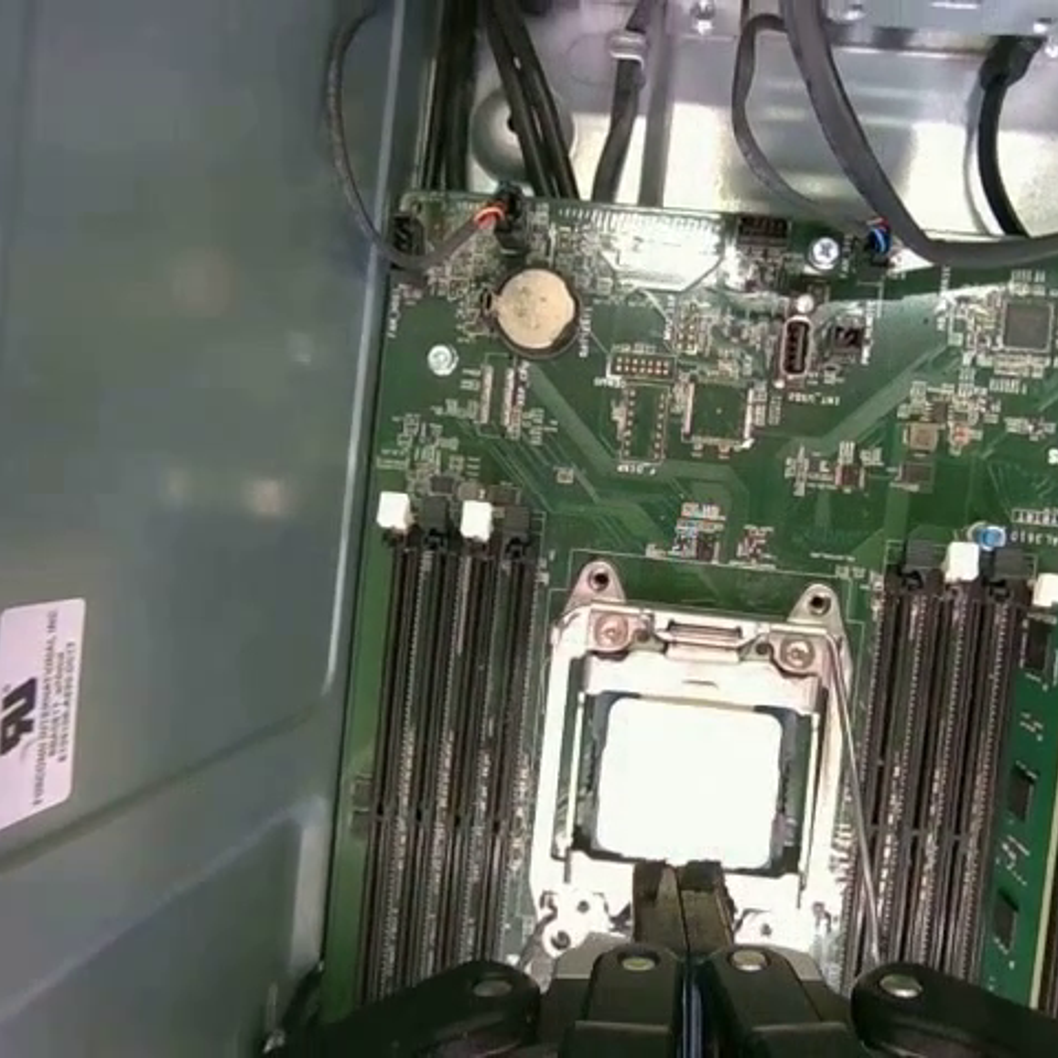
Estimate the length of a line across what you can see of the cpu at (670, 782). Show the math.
Real size ~ 4.5 cm
Endpoints: (595, 774), (779, 794)
Size in the image = sqrt((779 - 595)**2 + (794 - 774)**2) = 185 px
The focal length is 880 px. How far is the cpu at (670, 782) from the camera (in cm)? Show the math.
Depth = focal length * real size / size in the image = 880 * 4.5 / 185 = 21.4 cm
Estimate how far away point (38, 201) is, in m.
0.110
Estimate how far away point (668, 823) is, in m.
0.216
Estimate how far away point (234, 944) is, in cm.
19.0
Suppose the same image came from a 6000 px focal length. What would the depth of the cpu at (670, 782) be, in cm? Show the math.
Depth = focal length * real size / size in the image = 6000 * 4.5 / 185 = 145.9 cm
